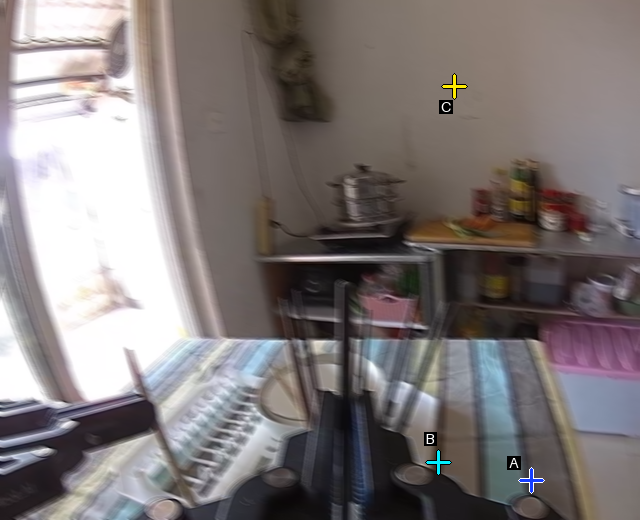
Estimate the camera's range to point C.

1.40 metres

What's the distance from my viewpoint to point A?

0.29 metres

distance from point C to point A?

1.51 metres

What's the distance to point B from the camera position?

0.35 metres

